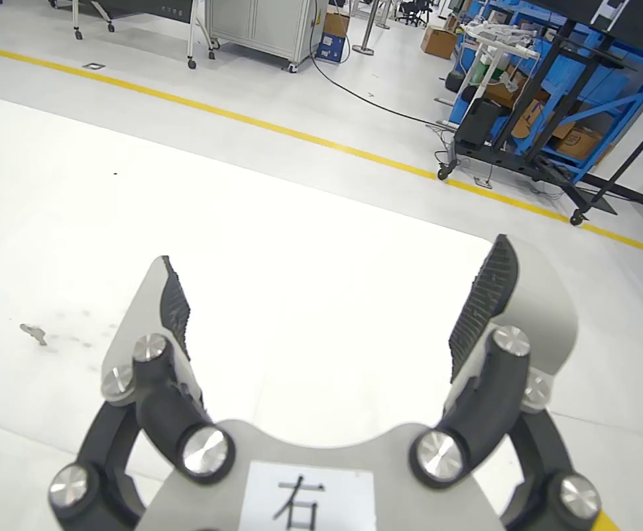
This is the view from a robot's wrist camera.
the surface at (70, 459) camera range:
0.2 metres
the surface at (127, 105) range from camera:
1.8 metres
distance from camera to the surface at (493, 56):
2.4 metres
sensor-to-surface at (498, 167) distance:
2.3 metres
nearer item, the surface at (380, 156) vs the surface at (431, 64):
the surface at (380, 156)
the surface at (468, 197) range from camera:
1.9 metres
